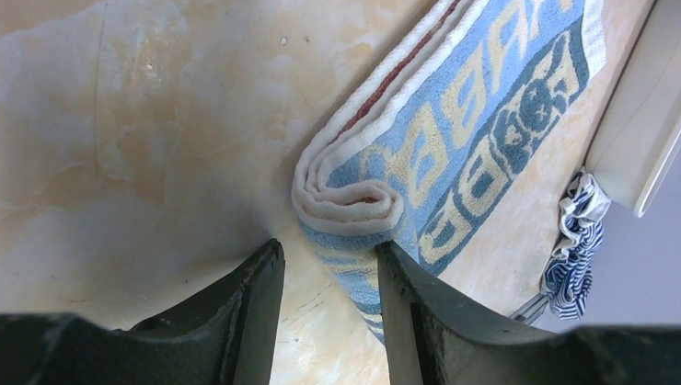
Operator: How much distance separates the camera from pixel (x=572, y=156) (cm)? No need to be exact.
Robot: The camera is 48 cm from pixel (x=572, y=156).
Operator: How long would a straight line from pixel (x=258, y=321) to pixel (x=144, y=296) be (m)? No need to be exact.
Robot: About 0.04 m, straight-line.
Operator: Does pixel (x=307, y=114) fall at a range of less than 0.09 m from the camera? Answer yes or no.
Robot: no
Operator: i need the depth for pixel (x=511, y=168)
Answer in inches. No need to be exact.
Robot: Depth: 10 in.
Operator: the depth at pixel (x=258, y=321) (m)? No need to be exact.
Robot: I'd say 0.10 m.
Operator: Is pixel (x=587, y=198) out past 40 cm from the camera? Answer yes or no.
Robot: yes
